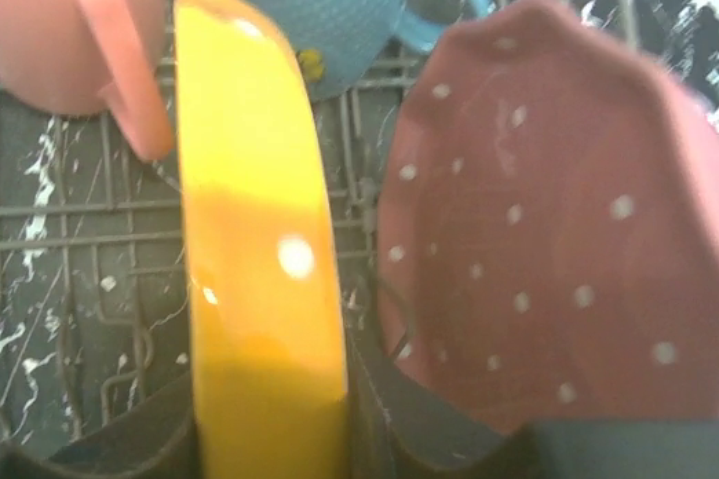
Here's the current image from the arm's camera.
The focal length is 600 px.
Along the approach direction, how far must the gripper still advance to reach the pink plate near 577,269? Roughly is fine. Something like 1 in.
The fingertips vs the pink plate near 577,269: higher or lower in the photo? In the photo, the fingertips appear lower than the pink plate near 577,269.
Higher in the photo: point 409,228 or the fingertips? Point 409,228 is higher in the photo.
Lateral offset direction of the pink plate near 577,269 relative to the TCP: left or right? Pretty sure it's right.
